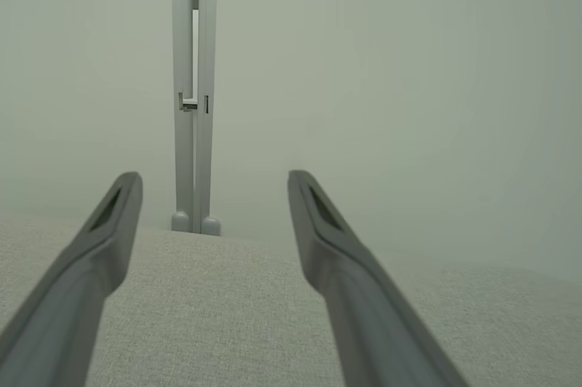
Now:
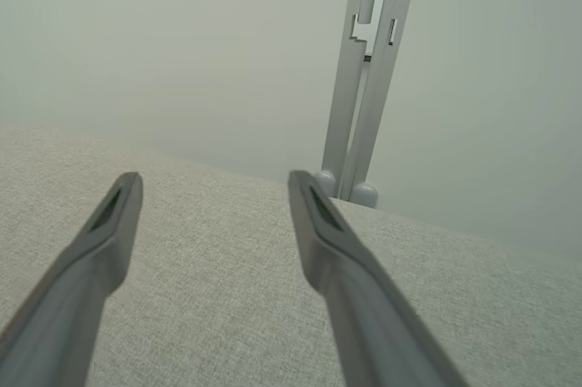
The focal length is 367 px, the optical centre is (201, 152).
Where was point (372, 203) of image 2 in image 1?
[217, 232]
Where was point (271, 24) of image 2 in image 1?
[121, 101]
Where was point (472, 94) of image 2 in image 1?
[263, 143]
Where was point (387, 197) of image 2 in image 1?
[226, 225]
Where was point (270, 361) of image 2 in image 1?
[105, 332]
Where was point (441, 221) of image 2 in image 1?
[264, 237]
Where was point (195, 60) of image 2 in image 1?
[61, 131]
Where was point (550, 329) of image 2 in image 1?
[275, 284]
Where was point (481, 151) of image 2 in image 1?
[277, 182]
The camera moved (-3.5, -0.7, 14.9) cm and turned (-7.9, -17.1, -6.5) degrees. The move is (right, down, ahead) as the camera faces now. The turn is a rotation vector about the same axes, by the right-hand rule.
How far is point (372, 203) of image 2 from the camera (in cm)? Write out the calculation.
Same point in image 1: (217, 232)
Lens distortion: small
Without the rotation = (217, 232) rotated by (7.9, 17.1, 6.5) degrees = (323, 191)
Disparity in x = 323 - 372 = -49 px
Pixels from centre = 323 - 201 = 122 px
Depth = (focal length * move right - pixels from centre * move ahead) / disparity = (367 * (-3.5) - 122 * 14.9) / (-49) = (-1284.5 - 1817.8) / (-49) = -3102.3 / (-49) = 63.3 cm
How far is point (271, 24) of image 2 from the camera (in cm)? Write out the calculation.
Same point in image 1: (121, 101)
Lens distortion: small
Without the rotation = (121, 101) rotated by (7.9, 17.1, 6.5) degrees = (240, 47)
Disparity in x = 240 - 271 = -31 px
Pixels from centre = 240 - 201 = 39 px
Depth = (focal length * move right - pixels from centre * move ahead) / disparity = (367 * (-3.5) - 39 * 14.9) / (-31) = (-1284.5 - 581.1) / (-31) = -1865.6 / (-31) = 60.2 cm
